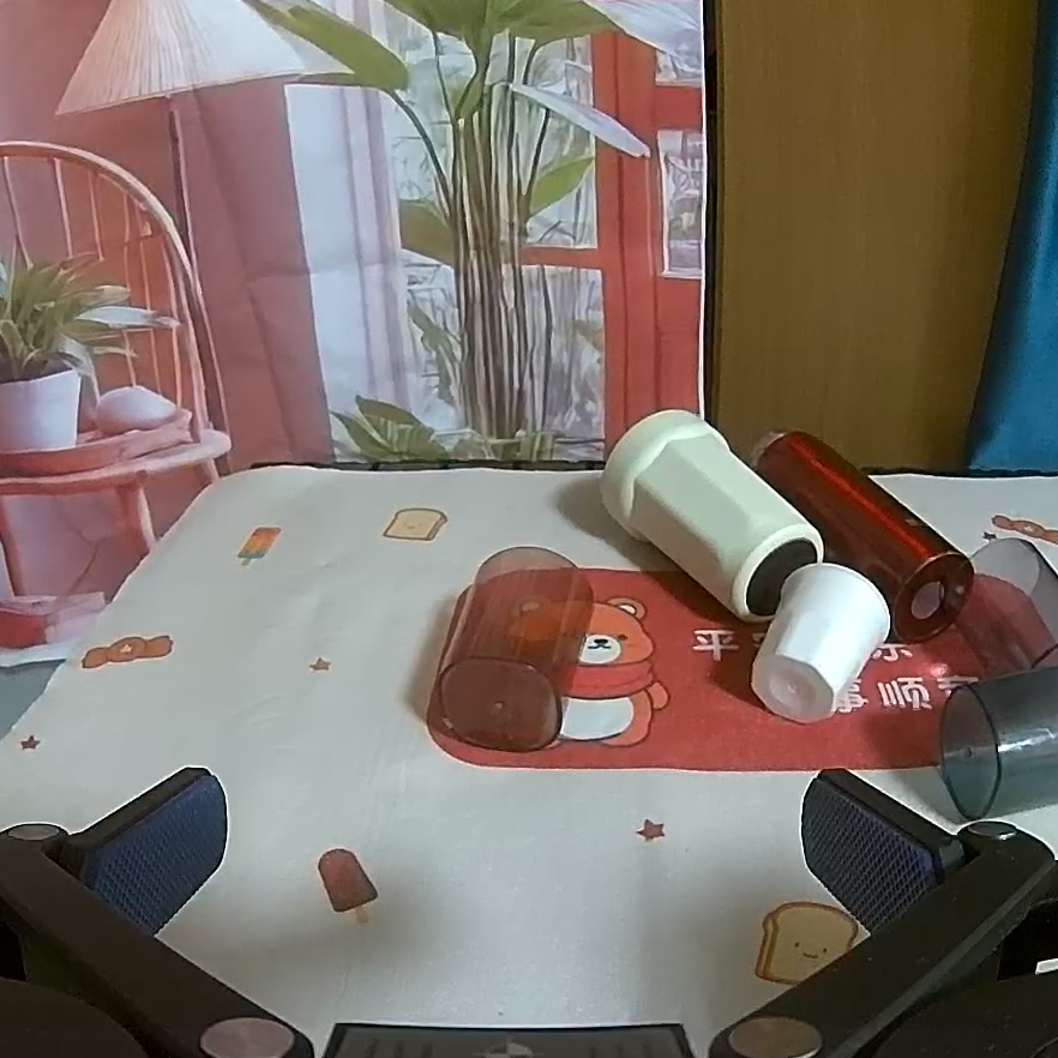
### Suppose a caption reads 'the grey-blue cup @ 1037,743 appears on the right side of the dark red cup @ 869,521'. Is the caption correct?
yes

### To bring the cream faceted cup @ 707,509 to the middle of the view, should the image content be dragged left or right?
left

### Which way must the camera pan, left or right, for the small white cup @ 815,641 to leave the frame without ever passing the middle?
left

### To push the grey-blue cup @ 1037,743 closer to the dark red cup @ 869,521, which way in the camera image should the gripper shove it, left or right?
left

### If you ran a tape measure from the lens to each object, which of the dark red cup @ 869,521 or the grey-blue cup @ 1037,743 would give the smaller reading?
the grey-blue cup

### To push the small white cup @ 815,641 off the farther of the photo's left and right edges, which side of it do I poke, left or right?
right

